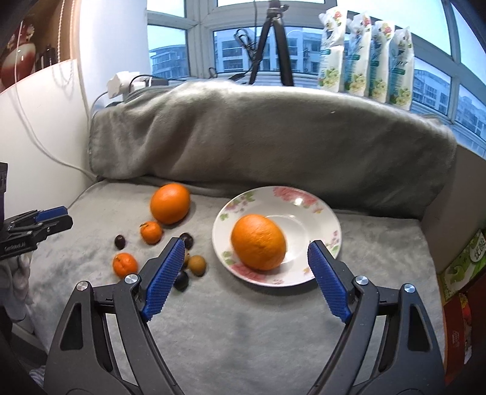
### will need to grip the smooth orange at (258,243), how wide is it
0.065 m.

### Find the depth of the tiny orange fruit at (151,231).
0.259 m.

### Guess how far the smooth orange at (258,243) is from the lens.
0.187 m.

